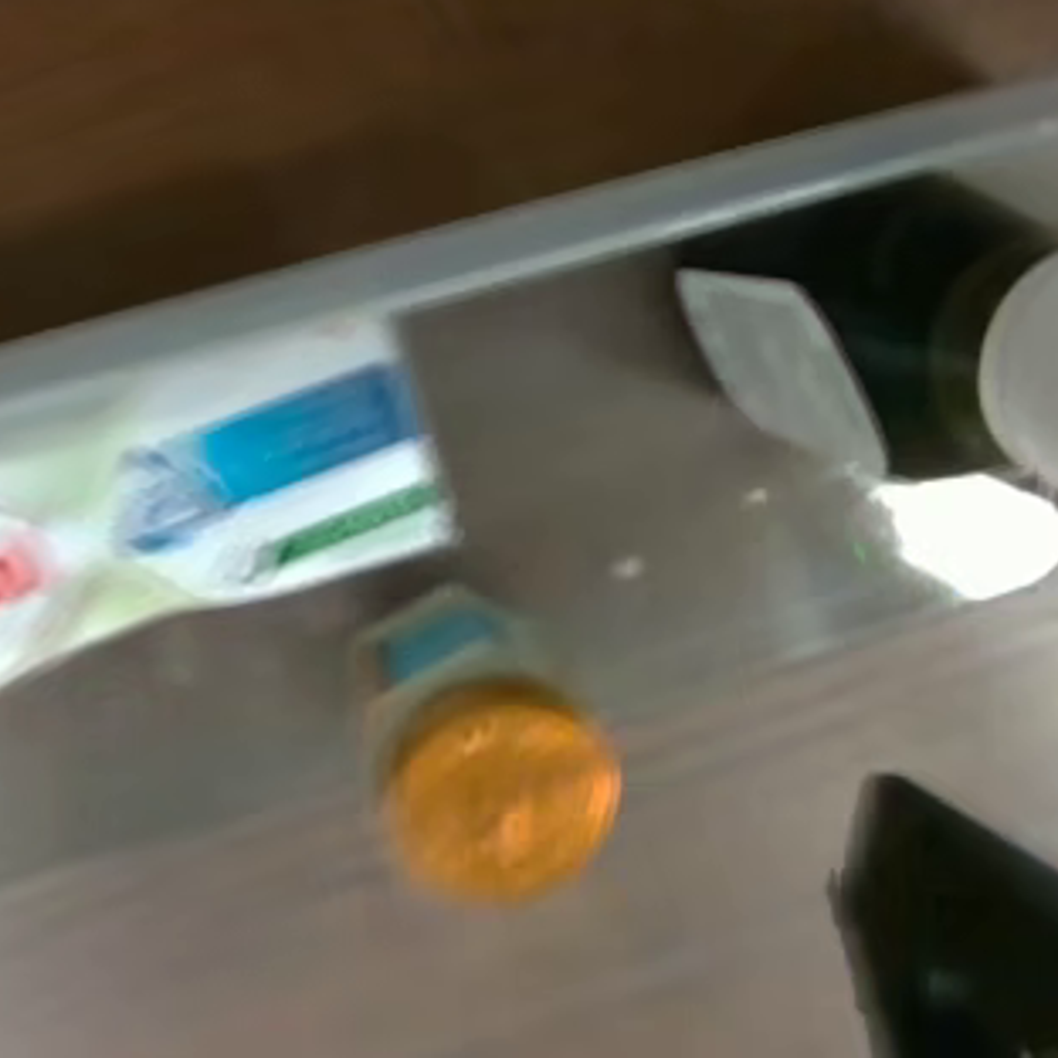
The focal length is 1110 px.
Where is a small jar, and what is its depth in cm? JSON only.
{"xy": [496, 768], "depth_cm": 19.0}
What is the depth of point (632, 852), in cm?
26.5
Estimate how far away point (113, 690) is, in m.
0.235
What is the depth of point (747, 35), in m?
0.220
